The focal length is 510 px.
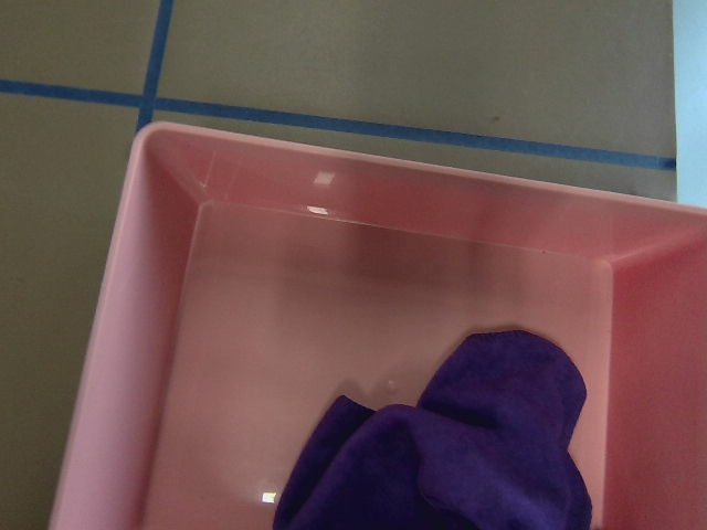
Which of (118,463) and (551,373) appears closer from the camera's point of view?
(118,463)

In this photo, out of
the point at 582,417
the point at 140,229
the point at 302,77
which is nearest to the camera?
the point at 140,229

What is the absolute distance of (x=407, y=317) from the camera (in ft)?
1.181

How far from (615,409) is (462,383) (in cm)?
11.0

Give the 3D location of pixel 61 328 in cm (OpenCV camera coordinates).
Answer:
(-20.0, 4.4, 34.8)

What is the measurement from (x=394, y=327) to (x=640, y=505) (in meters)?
0.187

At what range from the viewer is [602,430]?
1.164 feet

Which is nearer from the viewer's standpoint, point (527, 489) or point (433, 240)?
point (527, 489)

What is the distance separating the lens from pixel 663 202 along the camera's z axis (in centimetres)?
27.8

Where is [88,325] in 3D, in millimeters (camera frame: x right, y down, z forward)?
(-182, 42, 349)

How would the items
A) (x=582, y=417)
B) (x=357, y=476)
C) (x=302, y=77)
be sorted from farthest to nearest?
(x=302, y=77) → (x=582, y=417) → (x=357, y=476)

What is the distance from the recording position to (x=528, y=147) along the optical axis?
390 mm

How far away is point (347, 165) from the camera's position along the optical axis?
27.9 cm

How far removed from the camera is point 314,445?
33.3 cm

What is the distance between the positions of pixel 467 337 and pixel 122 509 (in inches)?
9.49

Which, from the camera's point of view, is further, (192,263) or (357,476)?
(192,263)

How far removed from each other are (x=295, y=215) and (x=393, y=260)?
0.077m

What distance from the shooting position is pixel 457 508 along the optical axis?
0.281m

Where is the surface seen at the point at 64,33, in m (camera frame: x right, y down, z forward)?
(-0.219, -0.174, 0.385)

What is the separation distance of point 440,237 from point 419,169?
109 millimetres

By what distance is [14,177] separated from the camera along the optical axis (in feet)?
1.195

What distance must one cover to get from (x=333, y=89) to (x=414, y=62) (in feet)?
0.223

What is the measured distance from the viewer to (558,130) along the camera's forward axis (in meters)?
0.394
